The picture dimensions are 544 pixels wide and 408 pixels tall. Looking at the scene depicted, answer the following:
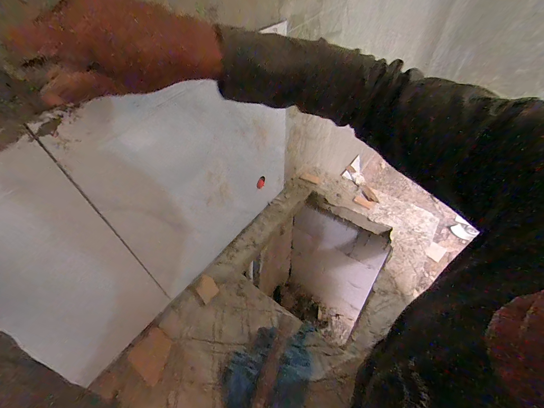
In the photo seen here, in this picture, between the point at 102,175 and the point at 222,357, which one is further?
the point at 222,357

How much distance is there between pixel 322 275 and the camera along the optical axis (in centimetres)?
141.4

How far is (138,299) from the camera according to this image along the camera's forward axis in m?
0.53

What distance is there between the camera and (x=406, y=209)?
0.85 m

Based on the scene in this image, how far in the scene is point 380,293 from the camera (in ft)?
2.14

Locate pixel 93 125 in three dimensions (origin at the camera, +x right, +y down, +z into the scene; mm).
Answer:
(-225, -99, 312)

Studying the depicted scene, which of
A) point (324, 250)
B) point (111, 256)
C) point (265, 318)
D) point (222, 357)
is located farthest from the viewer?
point (324, 250)

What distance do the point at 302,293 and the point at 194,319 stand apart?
1.12 meters

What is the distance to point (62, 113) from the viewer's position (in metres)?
0.28

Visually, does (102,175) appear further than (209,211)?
No

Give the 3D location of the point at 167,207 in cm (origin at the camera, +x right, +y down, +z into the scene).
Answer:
(-20.8, 0.8, 49.0)

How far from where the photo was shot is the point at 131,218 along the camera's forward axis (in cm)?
42.4

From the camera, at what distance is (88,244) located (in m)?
0.38

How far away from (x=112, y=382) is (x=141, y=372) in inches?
2.23

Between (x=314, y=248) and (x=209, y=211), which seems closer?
(x=209, y=211)

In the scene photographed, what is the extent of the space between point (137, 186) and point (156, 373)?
1.417 feet

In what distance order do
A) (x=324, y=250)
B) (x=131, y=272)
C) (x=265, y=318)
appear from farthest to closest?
(x=324, y=250) → (x=265, y=318) → (x=131, y=272)

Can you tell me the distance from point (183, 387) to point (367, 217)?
0.70 metres

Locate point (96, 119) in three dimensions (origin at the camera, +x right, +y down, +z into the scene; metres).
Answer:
(-0.221, -0.107, 0.310)

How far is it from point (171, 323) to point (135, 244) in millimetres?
281

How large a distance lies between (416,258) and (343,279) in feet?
2.10

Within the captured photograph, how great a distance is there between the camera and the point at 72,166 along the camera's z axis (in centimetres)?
31.7

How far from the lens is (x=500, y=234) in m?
0.34
